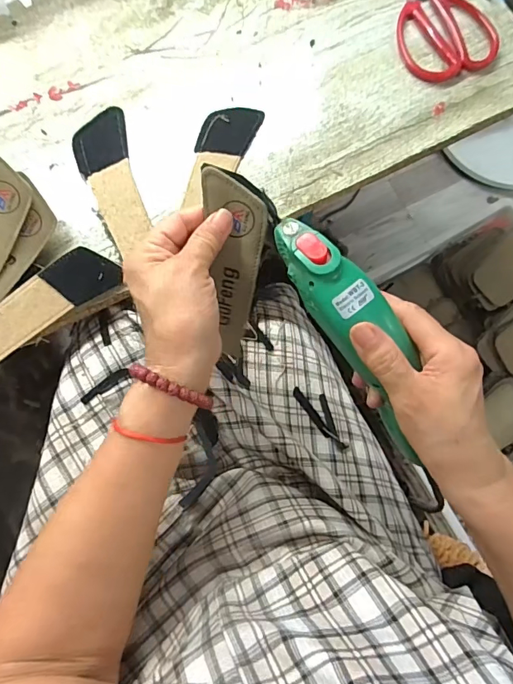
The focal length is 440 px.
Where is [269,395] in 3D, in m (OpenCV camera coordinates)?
(0.013, 0.052, 0.435)

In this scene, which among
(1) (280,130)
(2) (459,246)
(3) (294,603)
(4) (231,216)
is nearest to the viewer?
(3) (294,603)

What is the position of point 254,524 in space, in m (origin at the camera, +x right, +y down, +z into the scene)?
(-0.001, 0.141, 0.347)

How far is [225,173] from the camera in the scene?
0.287 m

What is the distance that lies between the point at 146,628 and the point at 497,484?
25.9cm

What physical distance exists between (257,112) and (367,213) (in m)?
0.637

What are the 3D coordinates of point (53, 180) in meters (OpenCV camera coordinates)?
(-0.188, -0.150, 0.409)

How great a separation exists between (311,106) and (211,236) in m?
0.232

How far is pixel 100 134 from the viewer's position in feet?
1.379

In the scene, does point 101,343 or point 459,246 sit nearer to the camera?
point 101,343

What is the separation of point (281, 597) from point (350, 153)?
37.7 cm

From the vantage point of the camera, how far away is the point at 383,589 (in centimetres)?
24.7

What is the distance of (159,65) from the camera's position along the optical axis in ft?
1.454

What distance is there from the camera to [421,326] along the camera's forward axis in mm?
287

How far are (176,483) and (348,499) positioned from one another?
148 millimetres

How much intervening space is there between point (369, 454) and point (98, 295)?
0.969 ft

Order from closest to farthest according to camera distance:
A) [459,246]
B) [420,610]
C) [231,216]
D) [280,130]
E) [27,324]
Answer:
1. [420,610]
2. [231,216]
3. [27,324]
4. [280,130]
5. [459,246]

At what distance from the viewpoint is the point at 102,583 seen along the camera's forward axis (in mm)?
263

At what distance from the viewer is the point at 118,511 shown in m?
0.269

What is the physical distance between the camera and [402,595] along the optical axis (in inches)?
9.52

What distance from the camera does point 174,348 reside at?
26.7cm

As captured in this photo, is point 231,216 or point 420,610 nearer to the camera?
point 420,610

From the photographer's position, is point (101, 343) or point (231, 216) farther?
point (101, 343)
